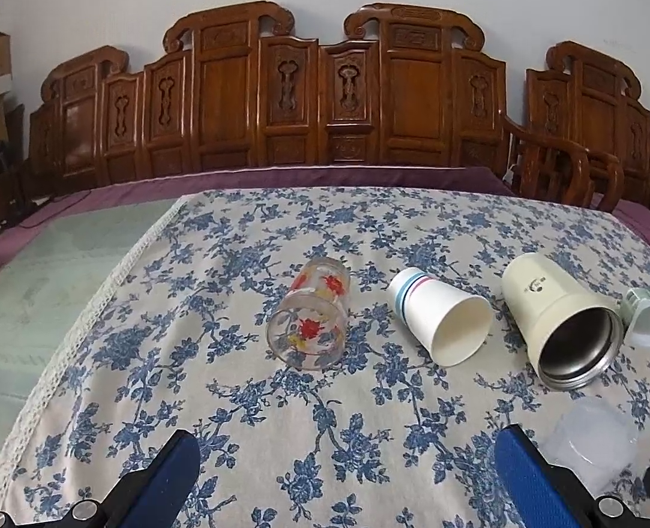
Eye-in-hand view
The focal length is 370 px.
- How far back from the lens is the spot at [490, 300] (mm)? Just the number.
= 394
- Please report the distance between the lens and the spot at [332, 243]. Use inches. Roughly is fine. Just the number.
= 20
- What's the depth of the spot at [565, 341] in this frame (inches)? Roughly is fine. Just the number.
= 12
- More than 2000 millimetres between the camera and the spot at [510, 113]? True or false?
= False
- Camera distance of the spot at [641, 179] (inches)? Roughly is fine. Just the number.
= 47
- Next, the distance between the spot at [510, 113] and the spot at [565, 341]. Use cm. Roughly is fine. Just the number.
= 131
